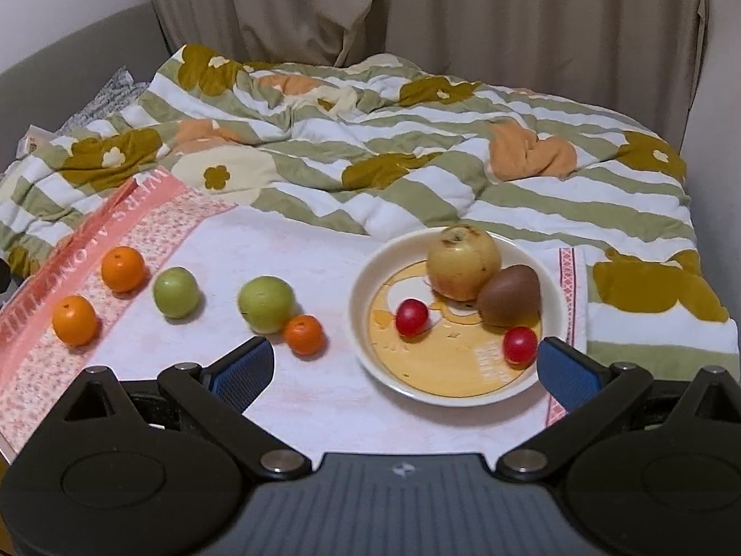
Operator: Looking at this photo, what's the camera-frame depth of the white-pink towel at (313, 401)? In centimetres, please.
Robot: The depth is 32.9 centimetres.
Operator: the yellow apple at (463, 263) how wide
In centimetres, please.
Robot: I'd put it at 6.4 centimetres.
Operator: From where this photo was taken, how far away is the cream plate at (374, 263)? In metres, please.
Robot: Around 0.407 metres.
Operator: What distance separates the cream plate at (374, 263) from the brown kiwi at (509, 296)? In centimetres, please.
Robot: It comes to 13.5 centimetres.
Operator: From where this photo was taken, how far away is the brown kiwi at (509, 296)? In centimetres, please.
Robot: Roughly 35.1 centimetres from the viewpoint.
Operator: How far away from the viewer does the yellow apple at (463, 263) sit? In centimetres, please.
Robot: I'd estimate 36.7 centimetres.
